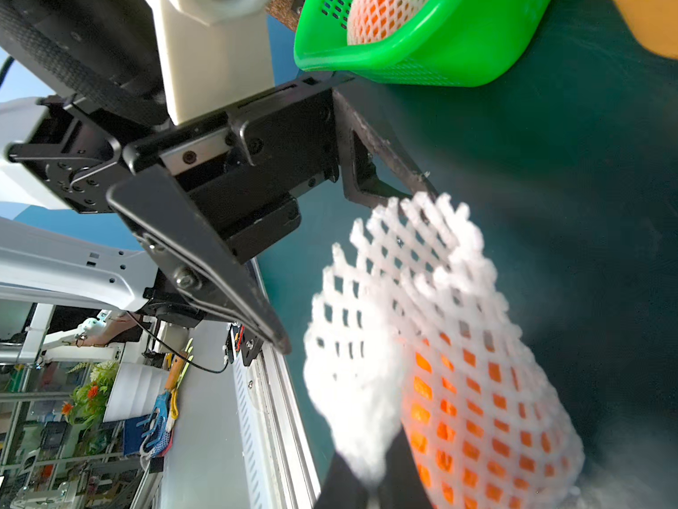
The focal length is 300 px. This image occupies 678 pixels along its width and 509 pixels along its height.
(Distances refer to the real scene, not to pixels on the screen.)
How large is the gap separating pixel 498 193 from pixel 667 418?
5.13 inches

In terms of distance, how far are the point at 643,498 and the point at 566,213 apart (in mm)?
120

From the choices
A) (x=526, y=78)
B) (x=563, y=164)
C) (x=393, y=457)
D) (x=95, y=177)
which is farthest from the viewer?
(x=95, y=177)

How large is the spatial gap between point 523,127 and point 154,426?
97.0cm

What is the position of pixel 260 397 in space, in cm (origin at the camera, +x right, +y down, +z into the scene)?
(-9.9, 17.2, 40.9)

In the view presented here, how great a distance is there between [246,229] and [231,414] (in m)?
0.427

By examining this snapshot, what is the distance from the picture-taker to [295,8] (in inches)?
17.55

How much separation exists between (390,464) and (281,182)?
12.7 centimetres

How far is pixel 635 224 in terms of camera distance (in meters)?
0.130

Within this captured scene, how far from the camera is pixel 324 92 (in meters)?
0.151

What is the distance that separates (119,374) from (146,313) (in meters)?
0.566

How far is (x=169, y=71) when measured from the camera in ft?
0.397

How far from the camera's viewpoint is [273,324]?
0.120 m

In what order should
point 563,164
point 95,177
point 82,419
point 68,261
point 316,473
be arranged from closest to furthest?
point 563,164 → point 95,177 → point 316,473 → point 68,261 → point 82,419

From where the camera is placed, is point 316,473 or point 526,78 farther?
point 316,473

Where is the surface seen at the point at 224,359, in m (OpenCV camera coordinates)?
(-0.199, 0.172, 0.560)

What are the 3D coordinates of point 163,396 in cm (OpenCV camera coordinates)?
(-43.1, 32.6, 80.4)

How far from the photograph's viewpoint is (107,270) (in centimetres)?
38.2

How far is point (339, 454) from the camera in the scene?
0.072m

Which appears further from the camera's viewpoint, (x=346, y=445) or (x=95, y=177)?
(x=95, y=177)

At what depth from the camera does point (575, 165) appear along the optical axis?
156 mm

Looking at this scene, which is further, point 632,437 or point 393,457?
point 632,437

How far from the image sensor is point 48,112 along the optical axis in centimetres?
20.0
